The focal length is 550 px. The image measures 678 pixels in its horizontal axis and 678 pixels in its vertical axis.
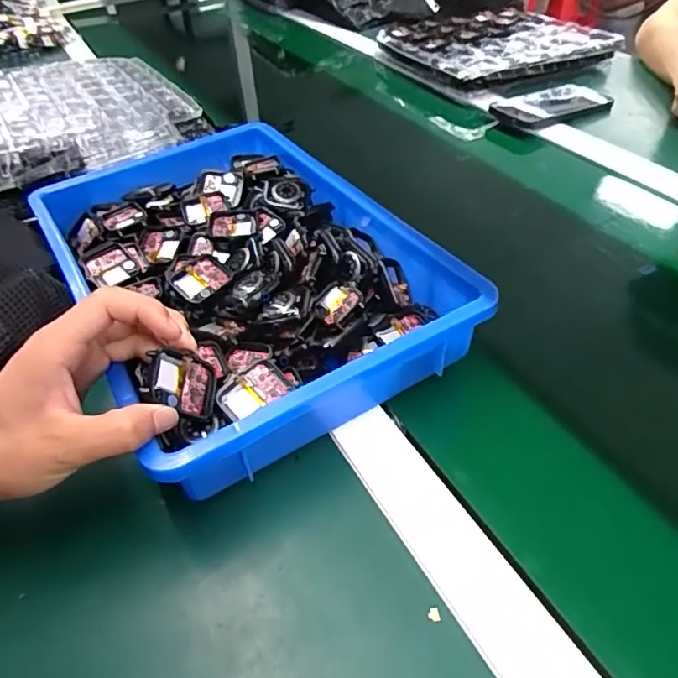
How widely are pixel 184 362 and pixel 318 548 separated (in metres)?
0.134

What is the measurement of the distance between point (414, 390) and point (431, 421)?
0.028 m

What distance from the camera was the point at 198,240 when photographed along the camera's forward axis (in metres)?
0.479

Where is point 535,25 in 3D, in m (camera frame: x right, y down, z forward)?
(0.330, -0.526, 0.928)

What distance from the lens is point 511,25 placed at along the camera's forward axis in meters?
0.907

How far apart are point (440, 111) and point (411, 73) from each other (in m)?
0.082

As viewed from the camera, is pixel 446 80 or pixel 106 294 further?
pixel 446 80

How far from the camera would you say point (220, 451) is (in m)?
0.301

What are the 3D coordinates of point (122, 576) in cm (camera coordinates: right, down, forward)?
(-12.5, 13.7, 31.9)

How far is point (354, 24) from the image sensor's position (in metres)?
1.078

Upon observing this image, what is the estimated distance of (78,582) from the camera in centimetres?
31.8

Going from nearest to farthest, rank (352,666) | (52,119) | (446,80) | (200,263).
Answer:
(352,666)
(200,263)
(52,119)
(446,80)

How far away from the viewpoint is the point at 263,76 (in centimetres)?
146.8

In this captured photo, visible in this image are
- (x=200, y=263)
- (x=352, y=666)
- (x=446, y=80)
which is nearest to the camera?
(x=352, y=666)

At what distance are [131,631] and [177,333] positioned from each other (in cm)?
16.2

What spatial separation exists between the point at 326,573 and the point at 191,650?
0.260 feet

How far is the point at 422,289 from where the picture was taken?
17.08 inches

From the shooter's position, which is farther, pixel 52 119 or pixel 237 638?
pixel 52 119

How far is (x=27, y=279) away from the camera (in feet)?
1.297

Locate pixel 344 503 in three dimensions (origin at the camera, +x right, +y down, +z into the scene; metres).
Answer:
(0.003, 0.100, 0.336)

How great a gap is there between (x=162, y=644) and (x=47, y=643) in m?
0.062

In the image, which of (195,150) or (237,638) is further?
(195,150)

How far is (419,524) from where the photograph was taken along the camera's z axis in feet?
1.404
